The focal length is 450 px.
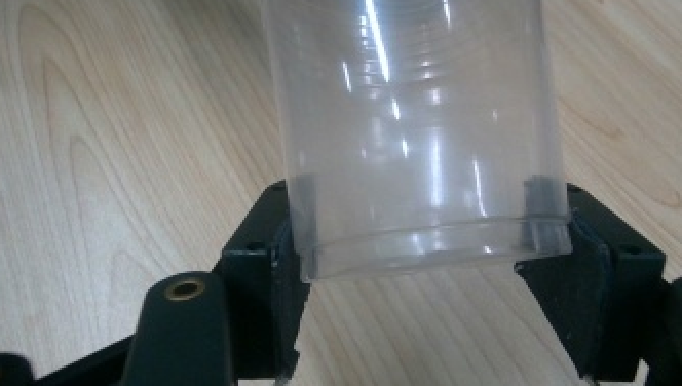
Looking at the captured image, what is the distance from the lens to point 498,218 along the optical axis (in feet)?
0.231

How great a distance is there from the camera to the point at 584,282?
0.075 metres

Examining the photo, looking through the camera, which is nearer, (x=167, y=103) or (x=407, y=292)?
(x=407, y=292)

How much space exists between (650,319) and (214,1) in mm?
239

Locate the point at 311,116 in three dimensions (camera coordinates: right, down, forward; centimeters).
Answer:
(-0.5, -1.3, 7.6)

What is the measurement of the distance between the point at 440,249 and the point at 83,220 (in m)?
0.165

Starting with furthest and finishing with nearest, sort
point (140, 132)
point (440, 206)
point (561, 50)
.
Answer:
point (561, 50) > point (140, 132) > point (440, 206)

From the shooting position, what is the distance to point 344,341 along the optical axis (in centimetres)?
16.5

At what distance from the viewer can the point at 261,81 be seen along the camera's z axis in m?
0.217

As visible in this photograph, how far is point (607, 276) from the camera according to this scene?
0.069 m

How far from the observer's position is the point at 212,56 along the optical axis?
223 millimetres

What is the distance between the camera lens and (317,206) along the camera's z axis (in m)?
0.076

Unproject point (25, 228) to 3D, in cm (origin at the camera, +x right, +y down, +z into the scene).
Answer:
(-12.3, 1.4, 18.3)

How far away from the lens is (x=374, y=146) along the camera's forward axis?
7.2 cm

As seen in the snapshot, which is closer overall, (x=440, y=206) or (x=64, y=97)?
(x=440, y=206)

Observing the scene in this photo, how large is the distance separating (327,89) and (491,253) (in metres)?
0.038

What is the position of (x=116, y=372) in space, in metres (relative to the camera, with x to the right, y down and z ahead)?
(-0.032, 0.026, 0.067)

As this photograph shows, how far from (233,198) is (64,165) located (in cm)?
7.2

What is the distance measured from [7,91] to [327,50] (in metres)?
0.202

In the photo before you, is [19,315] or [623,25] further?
[623,25]

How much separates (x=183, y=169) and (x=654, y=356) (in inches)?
6.96

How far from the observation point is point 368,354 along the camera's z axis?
0.164 metres

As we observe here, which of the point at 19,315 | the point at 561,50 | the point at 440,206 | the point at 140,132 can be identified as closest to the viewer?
the point at 440,206
